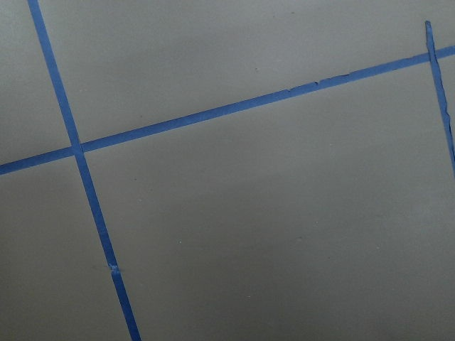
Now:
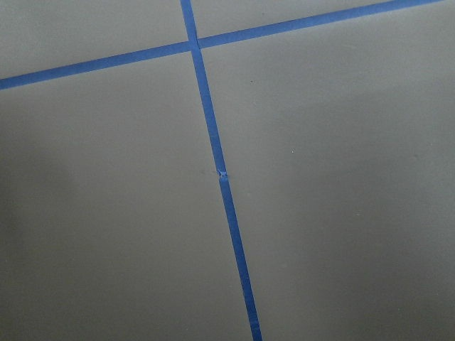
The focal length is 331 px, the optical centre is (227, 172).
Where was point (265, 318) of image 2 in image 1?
out of view
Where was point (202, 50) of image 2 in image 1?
[85, 153]
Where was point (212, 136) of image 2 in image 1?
[102, 233]
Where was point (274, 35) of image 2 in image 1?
[153, 136]
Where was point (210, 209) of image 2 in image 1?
[105, 302]
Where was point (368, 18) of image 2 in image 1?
[243, 113]
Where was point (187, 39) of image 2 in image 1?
[70, 144]
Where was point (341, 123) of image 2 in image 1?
[225, 213]
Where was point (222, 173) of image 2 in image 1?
[114, 267]
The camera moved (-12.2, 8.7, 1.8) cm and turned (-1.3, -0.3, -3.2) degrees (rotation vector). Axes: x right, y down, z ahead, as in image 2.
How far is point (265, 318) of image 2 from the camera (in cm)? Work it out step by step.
In image 1: out of view, so can't triangulate
Depth: about 36.1 cm
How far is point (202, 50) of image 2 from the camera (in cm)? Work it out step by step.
In image 1: (85, 153)
Lens distortion: small
Corrected for the turn = (85, 153) rotated by (1.3, 0.3, 3.2) degrees = (88, 138)
Shift in x = 88 - 202 = -114 px
Pixels from centre = 88 - 227 = -139 px
Depth = (focal length * move right - pixels from centre * move ahead) / shift = (331 * (-12.2) - (-139) * 1.8) / (-114) = (-4038.2 - (-250.2)) / (-114) = -3788 / (-114) = 33.2 cm
